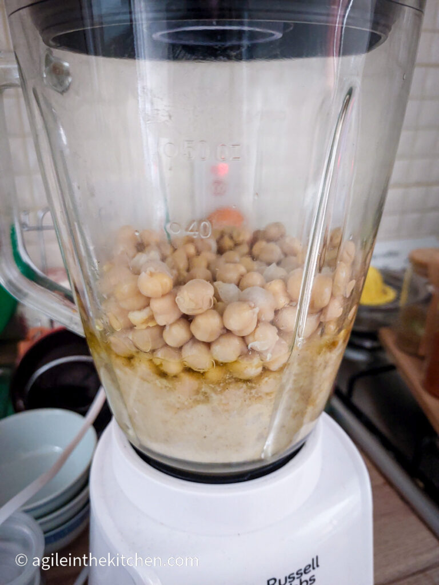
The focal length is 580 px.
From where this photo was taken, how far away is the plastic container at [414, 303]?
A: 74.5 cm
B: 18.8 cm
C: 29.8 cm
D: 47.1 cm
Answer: D
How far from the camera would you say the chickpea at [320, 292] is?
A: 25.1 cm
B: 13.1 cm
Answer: A
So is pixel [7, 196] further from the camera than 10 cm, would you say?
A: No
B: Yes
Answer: B
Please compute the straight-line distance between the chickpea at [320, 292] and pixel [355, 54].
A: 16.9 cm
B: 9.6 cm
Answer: B
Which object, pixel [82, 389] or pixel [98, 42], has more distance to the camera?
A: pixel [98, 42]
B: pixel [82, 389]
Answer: B
